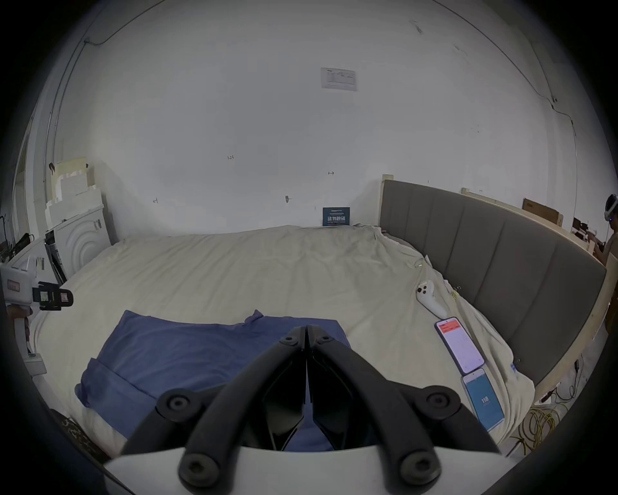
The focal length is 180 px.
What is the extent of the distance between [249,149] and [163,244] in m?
0.776

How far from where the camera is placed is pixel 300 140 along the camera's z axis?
37.89 inches

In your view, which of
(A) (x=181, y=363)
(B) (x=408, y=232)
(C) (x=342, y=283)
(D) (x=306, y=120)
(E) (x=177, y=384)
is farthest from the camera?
(D) (x=306, y=120)

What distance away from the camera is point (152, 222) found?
1.043 meters

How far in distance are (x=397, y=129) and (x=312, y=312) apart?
4.000 ft

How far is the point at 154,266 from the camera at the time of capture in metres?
0.641

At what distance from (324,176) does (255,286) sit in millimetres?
796

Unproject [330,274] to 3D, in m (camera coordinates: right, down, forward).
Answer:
(0.072, 0.088, 0.611)

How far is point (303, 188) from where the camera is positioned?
1078mm

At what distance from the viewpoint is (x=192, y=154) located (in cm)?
91.1

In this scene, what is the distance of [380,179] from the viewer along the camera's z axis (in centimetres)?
108.8

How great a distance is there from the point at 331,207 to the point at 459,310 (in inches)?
36.28

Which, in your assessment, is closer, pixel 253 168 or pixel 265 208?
pixel 253 168

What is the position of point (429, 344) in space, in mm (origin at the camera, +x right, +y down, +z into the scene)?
(276, 222, 324)

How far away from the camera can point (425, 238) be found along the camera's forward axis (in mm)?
628

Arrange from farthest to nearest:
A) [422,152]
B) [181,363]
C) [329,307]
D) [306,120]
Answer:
[422,152] > [306,120] > [329,307] > [181,363]

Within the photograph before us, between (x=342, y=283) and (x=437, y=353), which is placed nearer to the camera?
(x=437, y=353)

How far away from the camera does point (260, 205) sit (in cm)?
109.5

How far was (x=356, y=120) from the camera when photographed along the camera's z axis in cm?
92.8

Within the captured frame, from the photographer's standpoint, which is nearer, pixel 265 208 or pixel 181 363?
pixel 181 363

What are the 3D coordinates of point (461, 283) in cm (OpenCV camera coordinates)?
(46.5, 10.7, 42.5)

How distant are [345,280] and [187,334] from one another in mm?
482

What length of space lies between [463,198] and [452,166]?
103.2 centimetres
